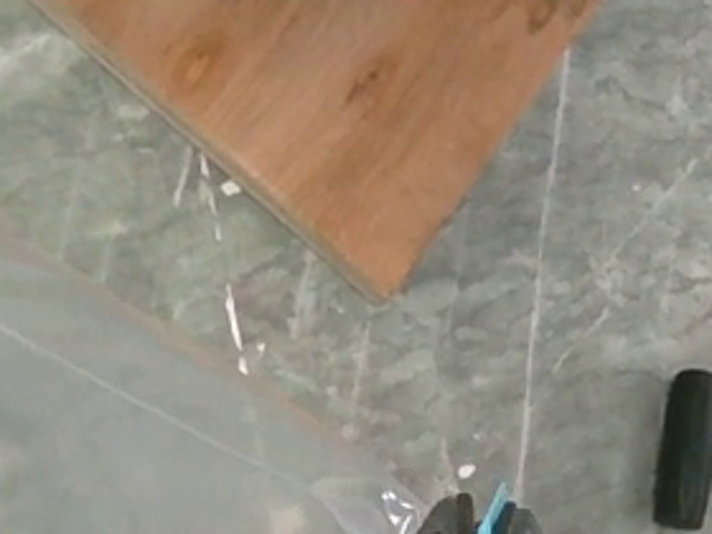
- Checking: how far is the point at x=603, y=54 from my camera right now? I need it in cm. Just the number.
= 53.5
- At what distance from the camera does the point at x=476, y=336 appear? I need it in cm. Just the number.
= 45.9
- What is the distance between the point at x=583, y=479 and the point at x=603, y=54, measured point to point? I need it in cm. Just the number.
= 20.8
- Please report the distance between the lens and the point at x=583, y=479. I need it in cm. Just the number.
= 46.3
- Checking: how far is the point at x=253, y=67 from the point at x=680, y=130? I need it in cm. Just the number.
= 22.9
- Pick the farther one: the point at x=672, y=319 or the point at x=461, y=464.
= point at x=672, y=319
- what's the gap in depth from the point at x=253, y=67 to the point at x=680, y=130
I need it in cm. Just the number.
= 11.3
